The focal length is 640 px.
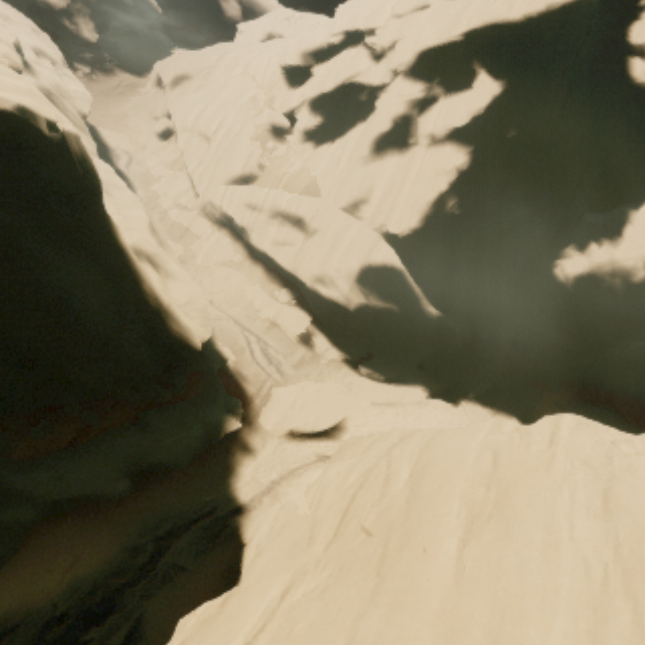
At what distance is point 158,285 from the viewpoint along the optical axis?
25.0 m

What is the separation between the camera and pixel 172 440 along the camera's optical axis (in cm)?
2251

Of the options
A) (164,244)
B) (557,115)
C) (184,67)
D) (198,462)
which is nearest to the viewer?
(198,462)

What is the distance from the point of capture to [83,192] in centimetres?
2106

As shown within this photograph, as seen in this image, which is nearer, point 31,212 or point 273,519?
point 31,212

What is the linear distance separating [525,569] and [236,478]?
14.5m

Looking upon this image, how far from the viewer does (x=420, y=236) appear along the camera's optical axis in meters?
32.3

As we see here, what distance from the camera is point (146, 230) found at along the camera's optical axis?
27.5m

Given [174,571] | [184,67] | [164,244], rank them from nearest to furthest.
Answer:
[174,571], [164,244], [184,67]

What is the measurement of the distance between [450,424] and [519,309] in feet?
23.8

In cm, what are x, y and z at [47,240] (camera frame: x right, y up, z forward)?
(-767, 226, 1944)

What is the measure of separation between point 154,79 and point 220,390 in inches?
1156

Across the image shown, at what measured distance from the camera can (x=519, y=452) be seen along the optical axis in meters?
14.2

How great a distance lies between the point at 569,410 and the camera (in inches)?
1278

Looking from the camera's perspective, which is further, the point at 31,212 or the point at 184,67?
the point at 184,67

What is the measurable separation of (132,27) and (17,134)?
48.5m

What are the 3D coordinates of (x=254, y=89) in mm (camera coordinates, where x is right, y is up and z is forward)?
(-4012, 14668, 42452)

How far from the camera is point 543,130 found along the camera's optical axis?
31.4m

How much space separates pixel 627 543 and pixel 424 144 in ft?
83.7

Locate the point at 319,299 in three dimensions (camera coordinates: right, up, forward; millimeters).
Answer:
(15, 1108, 32863)

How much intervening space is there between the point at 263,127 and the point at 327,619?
108ft

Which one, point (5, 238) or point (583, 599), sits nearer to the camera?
point (583, 599)

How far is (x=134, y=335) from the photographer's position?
2148 cm
